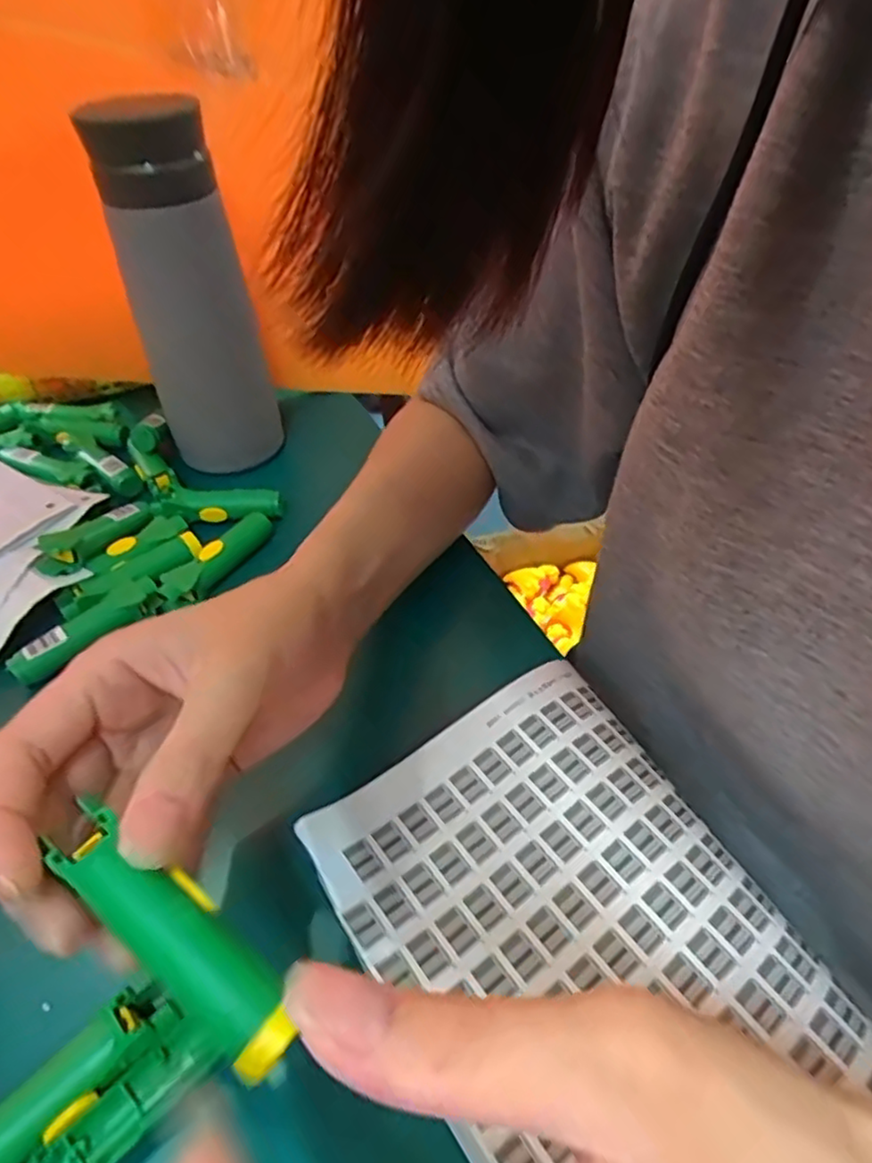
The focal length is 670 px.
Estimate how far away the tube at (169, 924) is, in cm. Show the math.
Endpoints: (79, 801), (296, 1039)
Real size ≈ 7.8 cm
Size in the image = √((296 - 79)² + (1039 - 801)²) = 322 px
Depth = focal length × real size / size in the image = 670 × 7.8 / 322 = 16.2 cm
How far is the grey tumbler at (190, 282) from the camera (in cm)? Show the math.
Endpoints: (127, 95), (244, 472)
Real size ≈ 23.5 cm
Size in the image = √((244 - 127)² + (472 - 95)²) = 395 px
Depth = focal length × real size / size in the image = 670 × 23.5 / 395 = 39.9 cm
